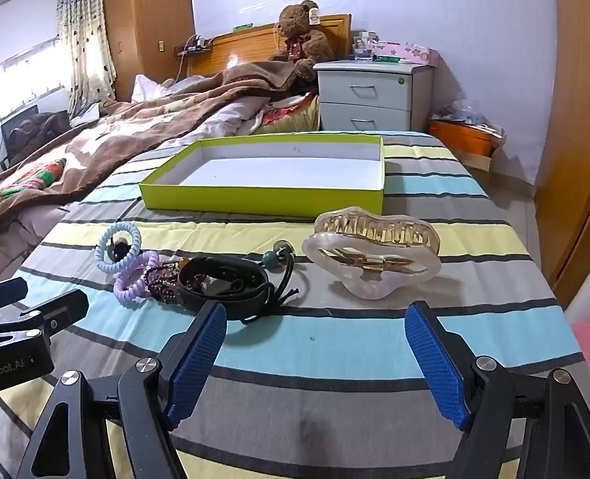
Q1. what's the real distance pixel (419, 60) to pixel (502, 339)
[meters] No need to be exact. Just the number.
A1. 1.28

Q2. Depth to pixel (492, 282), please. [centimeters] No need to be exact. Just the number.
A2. 18

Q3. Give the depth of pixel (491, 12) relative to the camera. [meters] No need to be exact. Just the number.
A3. 0.78

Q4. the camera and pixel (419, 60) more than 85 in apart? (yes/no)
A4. No.

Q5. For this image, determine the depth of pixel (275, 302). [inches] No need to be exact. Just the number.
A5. 8

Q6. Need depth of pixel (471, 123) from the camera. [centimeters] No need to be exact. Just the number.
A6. 106

